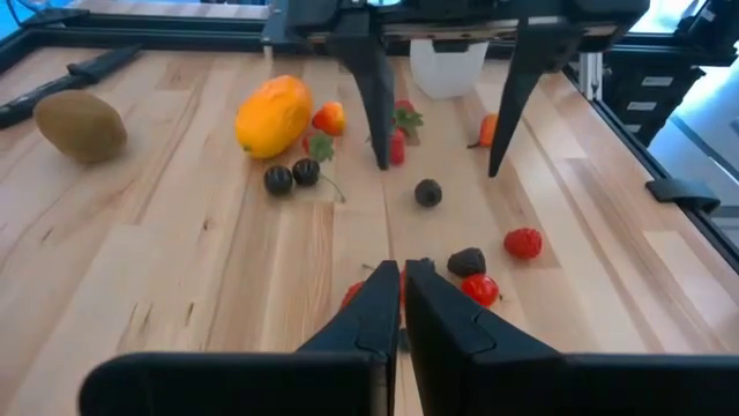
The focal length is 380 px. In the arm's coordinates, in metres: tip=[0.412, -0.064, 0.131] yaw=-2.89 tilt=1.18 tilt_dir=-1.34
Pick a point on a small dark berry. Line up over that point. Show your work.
Small dark berry: at (427, 192)
Where the gripper would land: below the image
Error right in the image: about 0.040 m
Error up in the image: about 0.175 m
Image right, in the arm's axes = (cos(yaw), sin(yaw)) = (cos(-2.89), sin(-2.89)) = (-0.969, -0.249)
Image up, in the arm's axes = (-sin(yaw), cos(yaw)) = (0.249, -0.969)
Move = error right * image right + error up * image up = 0.040 * (-0.969, -0.249) + 0.175 * (0.249, -0.969) = (0.005, -0.180) m
New position = tip + move = (0.412, -0.064) + (0.005, -0.180) = (0.417, -0.244) m
Length of the move = sqrt(0.005^2 + (-0.180)^2) = 0.180 m
Already lined up (within 0.02 m)? 0.180 >= 0.02, so no
